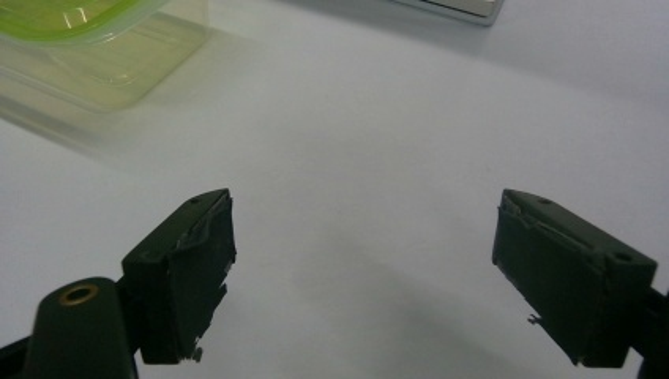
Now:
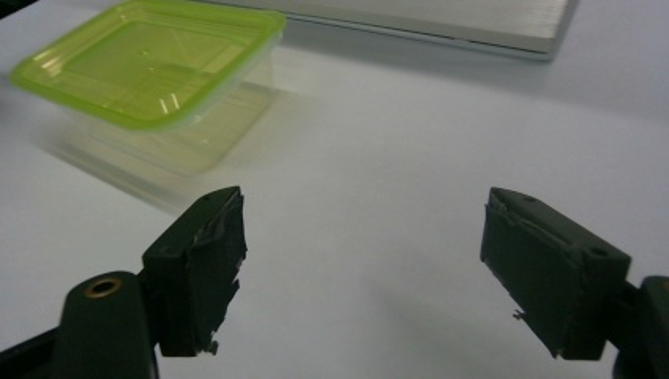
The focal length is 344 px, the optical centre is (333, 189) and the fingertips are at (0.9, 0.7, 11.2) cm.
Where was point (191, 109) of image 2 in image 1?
[103, 24]
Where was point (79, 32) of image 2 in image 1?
out of view
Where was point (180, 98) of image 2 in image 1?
[89, 13]
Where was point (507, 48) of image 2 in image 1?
[449, 8]
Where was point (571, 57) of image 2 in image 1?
[509, 24]
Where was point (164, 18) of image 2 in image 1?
out of view
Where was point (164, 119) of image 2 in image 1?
[67, 32]
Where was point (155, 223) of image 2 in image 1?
[62, 163]
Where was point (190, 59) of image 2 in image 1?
out of view
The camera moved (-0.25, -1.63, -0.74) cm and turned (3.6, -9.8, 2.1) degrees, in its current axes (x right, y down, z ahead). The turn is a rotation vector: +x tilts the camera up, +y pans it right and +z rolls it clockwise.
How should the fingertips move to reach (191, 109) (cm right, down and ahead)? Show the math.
Same point in image 1: (103, 24)
Lens distortion: small
Corrected for the turn = (103, 24) rotated by (-3.6, 9.8, -2.1) degrees = (180, 70)
Disparity in y = 70 - 109 = -39 px
Pixels from centre = 70 - 189 = -119 px
Depth = (focal length * move down - pixels from centre * move ahead) / disparity = (344 * (-1.63) - (-119) * (-0.74)) / (-39) = (-560.72 - 88.06) / (-39) = -648.78 / (-39) = 16.6 cm
Right of the camera = (x - centre x) * depth / focal length = (191 - 333) * 16.6 / 344 = -6.9 cm
Down from the camera = (y - centre y) * depth / focal length = (109 - 189) * 16.6 / 344 = -3.9 cm
Offset = (right, down, depth) - fingertips = (-6.9, -3.9, 16.6) - (0.9, 0.7, 11.2) = (-7.8, -4.6, 5.4) cm
Between the fingers? no
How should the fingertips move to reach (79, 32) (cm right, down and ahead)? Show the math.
Same point in image 1: out of view, so can't triangulate
Estimated depth ~ 23.2 cm
Right of the camera ~ -17.3 cm
Down from the camera ~ -10.7 cm
Offset = (right, down, depth) - fingertips = (-17.3, -10.7, 23.2) - (0.9, 0.7, 11.2) = (-18.2, -11.4, 12.0) cm
Between the fingers? no
